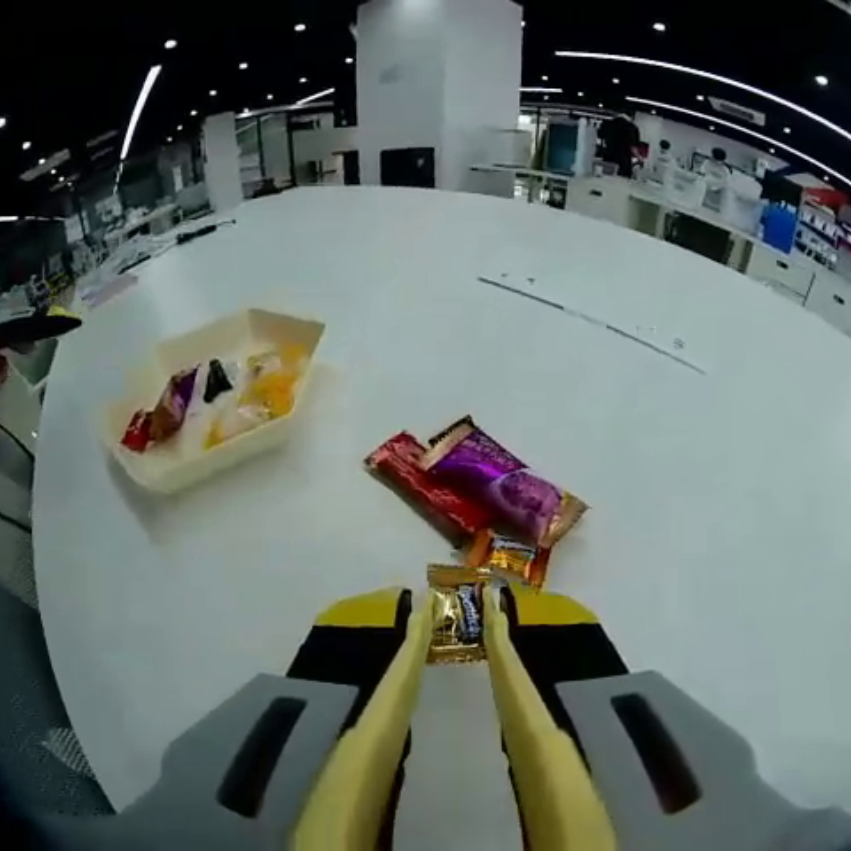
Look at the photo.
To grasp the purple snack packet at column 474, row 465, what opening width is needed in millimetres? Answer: ~29 millimeters.
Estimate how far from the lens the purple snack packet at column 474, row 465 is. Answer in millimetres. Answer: ~195 millimeters.
